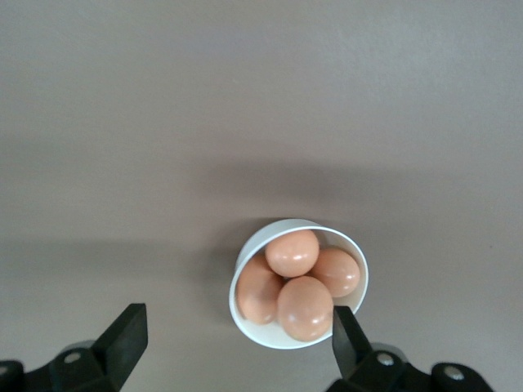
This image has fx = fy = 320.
The left/right displacement of the white bowl at pixel (x=253, y=245) relative to the tool tip is 0.4 cm to the right.
Only counting the approach direction, the white bowl at pixel (x=253, y=245) is forward of the fingertip plane by 9.4 cm.
The vertical component of the white bowl at pixel (x=253, y=245)'s offset from the gripper axis, in the wrist image, is 1.0 cm up.
